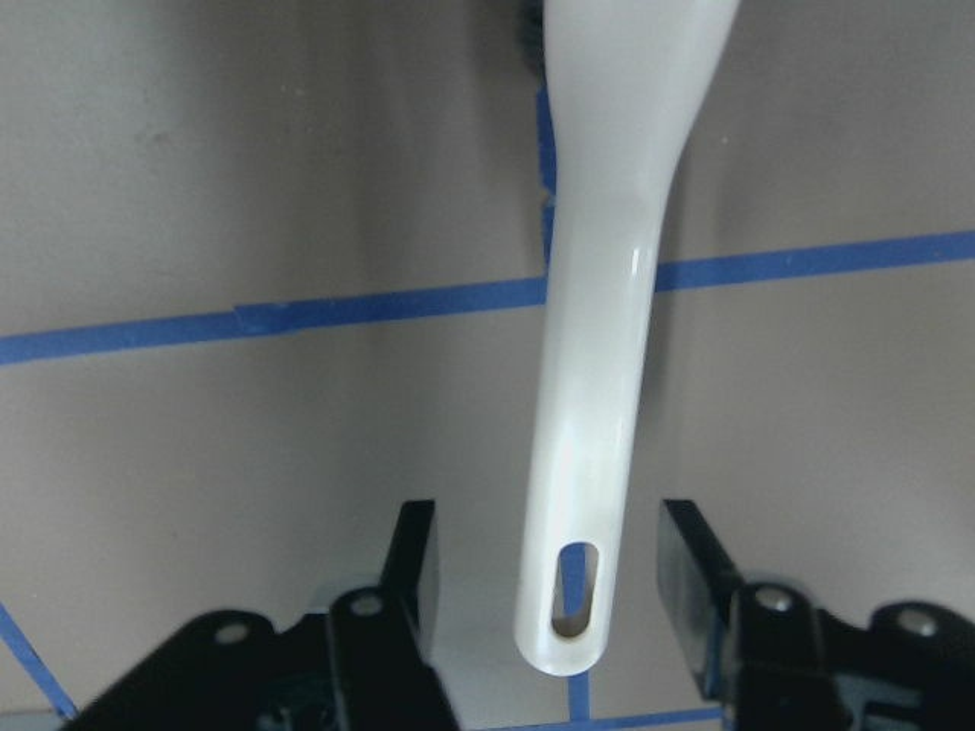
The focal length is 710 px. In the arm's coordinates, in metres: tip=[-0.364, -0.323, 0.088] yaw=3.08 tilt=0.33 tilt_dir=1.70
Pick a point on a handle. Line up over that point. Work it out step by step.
Handle: pixel (631, 64)
Going straight down, the gripper lands at: (535, 438)
Offset right in the picture ~ 0.020 m
Offset up in the picture ~ 0.092 m
Picture right, in the arm's axes = (cos(yaw), sin(yaw)) = (cos(3.08), sin(3.08)) = (-0.998, 0.062)
Picture up, in the arm's axes = (-sin(yaw), cos(yaw)) = (-0.062, -0.998)
Move = offset right * picture right + offset up * picture up = 0.020 * (-0.998, 0.062) + 0.092 * (-0.062, -0.998) = (-0.026, -0.091) m
Goal = tip + move = (-0.364, -0.323) + (-0.026, -0.091) = (-0.390, -0.414) m
Length of the move = sqrt((-0.026)**2 + (-0.091)**2) = 0.095 m
Lined up already (within 0.02 m)? 0.095 >= 0.02, so no
